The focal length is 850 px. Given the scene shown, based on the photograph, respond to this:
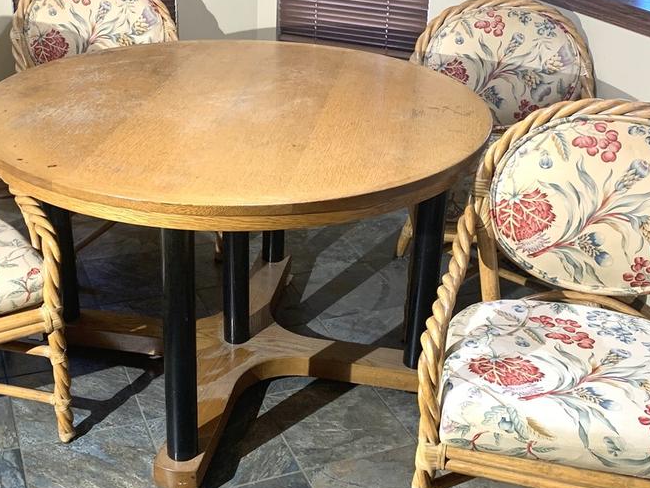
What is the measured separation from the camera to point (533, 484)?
1.47 meters

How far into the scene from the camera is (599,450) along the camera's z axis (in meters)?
1.42

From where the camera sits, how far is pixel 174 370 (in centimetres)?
178

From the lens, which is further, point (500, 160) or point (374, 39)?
point (374, 39)

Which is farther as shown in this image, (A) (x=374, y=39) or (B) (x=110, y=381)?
(A) (x=374, y=39)

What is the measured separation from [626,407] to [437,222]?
0.74m

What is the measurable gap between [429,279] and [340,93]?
507 mm

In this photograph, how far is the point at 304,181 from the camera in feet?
4.95

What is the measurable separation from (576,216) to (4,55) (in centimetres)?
224

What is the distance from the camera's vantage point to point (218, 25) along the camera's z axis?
3.28m

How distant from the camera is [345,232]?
312 cm

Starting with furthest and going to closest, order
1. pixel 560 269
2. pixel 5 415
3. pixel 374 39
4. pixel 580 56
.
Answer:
pixel 374 39, pixel 580 56, pixel 5 415, pixel 560 269

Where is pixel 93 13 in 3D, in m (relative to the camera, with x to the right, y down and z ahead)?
(-0.74, -0.74, 2.68)

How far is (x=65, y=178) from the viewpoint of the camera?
4.82ft

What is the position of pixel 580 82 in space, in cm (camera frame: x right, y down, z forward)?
(75, -48, 258)

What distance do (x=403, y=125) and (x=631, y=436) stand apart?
0.77 m

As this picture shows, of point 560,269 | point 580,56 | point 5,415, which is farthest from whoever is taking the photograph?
point 580,56

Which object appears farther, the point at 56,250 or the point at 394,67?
the point at 394,67

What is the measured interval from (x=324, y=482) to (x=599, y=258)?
786mm

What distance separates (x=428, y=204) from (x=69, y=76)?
924 mm

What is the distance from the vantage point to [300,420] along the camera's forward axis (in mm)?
2153

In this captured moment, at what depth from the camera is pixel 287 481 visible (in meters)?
1.94

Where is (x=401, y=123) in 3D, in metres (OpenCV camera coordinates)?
(0.16, -0.26, 1.83)
